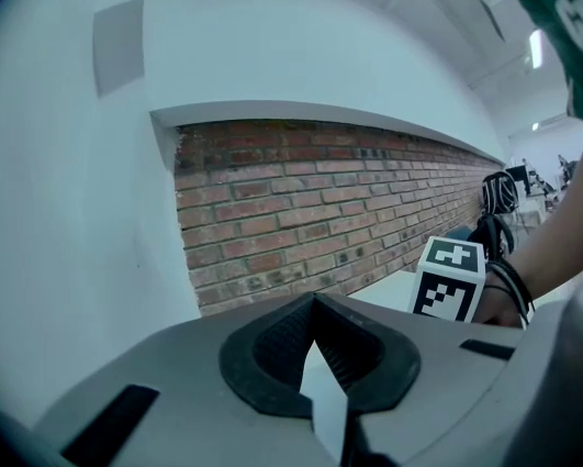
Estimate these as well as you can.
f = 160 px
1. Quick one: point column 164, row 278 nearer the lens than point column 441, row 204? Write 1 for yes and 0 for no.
1
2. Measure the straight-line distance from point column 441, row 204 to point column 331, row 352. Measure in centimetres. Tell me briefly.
About 122.4 centimetres.
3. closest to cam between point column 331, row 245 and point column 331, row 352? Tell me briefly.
Point column 331, row 352, by the look of it.
